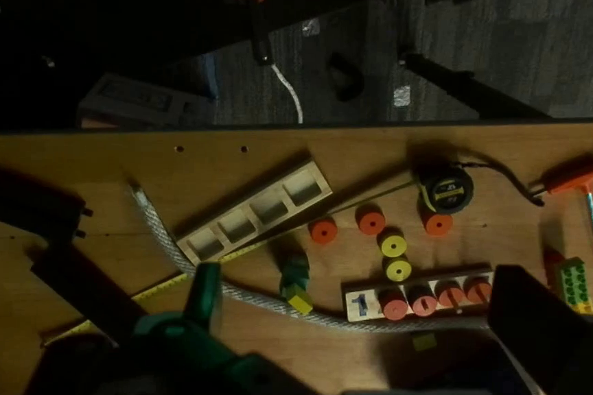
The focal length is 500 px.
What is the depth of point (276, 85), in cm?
150.1
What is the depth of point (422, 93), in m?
1.53
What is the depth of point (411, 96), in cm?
153.2
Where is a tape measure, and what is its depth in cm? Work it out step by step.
Position in the image: (445, 183)
Endpoints: (441, 164), (451, 213)
Apparent span = √((451 - 441)² + (213 - 164)²) = 50 px
Physical span ≈ 6.6 cm
Depth = focal length · physical span / apparent span = 500 · 6.6 / 50 = 66.0 cm
